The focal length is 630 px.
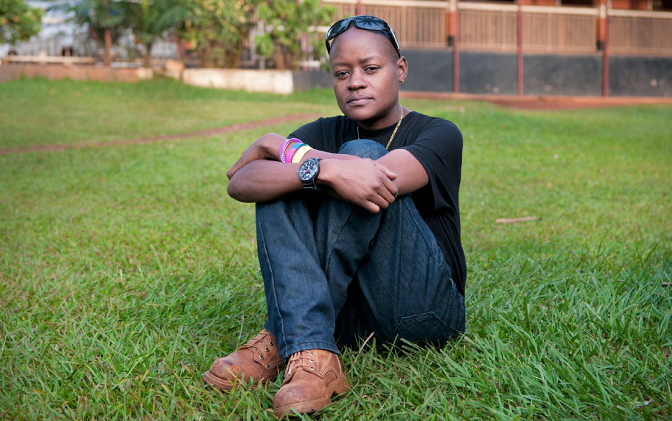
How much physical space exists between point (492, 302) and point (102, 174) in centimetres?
527

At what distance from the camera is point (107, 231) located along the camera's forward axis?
4.56 meters

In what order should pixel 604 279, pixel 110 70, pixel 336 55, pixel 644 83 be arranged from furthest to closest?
pixel 644 83
pixel 110 70
pixel 604 279
pixel 336 55

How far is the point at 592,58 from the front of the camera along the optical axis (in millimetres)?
17703

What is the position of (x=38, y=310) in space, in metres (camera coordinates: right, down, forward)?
(-1.37, 0.46, 2.91)

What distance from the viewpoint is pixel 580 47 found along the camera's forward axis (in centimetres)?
1775

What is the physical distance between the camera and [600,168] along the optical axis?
25.0ft

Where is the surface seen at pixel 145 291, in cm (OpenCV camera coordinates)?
(-96, 41, 319)

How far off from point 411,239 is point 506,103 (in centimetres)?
1471

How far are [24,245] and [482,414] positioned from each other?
11.3 ft

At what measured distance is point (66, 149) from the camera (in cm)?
827

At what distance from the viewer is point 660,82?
18359 mm

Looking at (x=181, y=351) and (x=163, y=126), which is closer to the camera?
(x=181, y=351)

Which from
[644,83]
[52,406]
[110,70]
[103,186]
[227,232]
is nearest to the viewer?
[52,406]

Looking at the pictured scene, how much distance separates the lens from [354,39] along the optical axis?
2363 millimetres

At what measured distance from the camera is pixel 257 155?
2.36m

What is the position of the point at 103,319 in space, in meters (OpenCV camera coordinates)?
(-1.02, 0.48, 2.78)

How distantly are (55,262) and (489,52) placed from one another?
15067mm

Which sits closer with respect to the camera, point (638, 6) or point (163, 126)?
point (163, 126)

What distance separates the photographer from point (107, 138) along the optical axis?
29.6 feet

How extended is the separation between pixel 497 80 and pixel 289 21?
20.6 feet

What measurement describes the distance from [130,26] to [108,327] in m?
12.8

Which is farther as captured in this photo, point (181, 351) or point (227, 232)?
point (227, 232)
